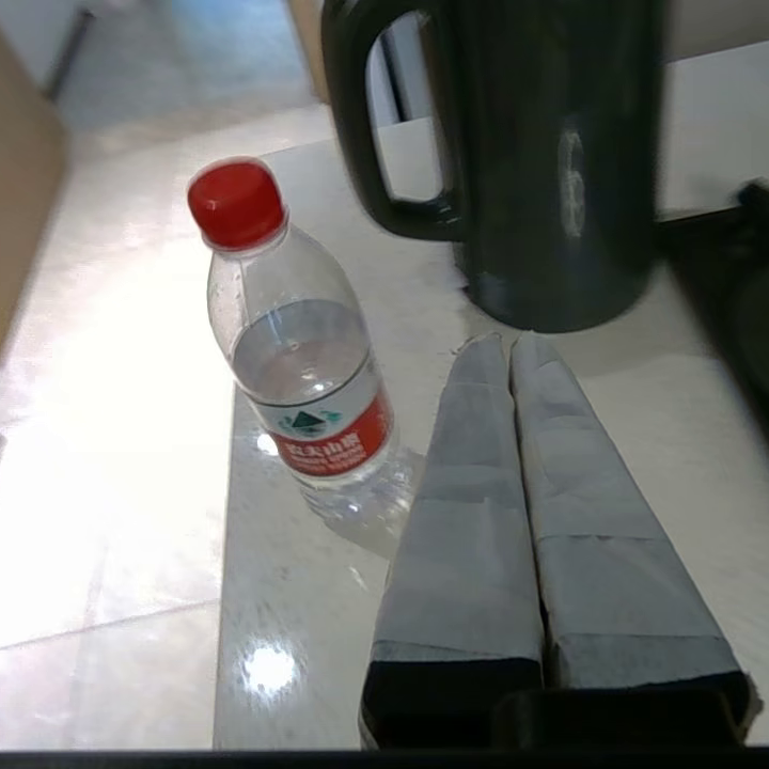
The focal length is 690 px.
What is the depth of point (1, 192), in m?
2.08
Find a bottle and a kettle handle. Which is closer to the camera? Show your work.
Bottle: pixel (286, 318), depth ≈ 28.6 cm
Kettle handle: pixel (424, 220), depth ≈ 41.4 cm
Depths: 28.6 < 41.4
Closer: bottle
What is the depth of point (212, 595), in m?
1.33
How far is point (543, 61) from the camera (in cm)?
32.5
